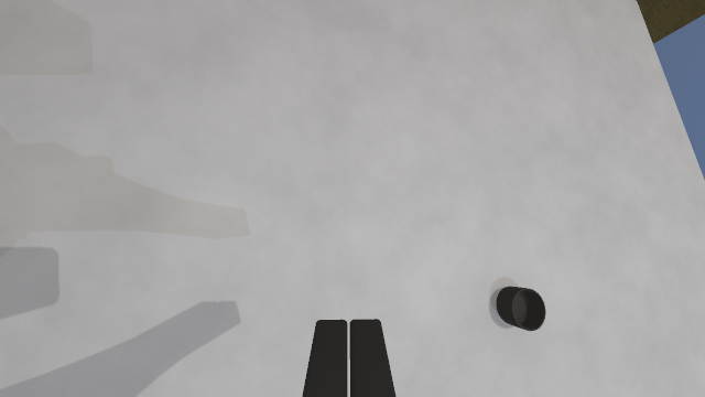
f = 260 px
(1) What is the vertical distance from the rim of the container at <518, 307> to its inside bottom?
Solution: Approx. 13 millimetres
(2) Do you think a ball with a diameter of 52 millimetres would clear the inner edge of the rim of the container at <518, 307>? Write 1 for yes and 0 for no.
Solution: 0
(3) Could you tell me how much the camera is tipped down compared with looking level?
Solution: Approx. 72 degrees
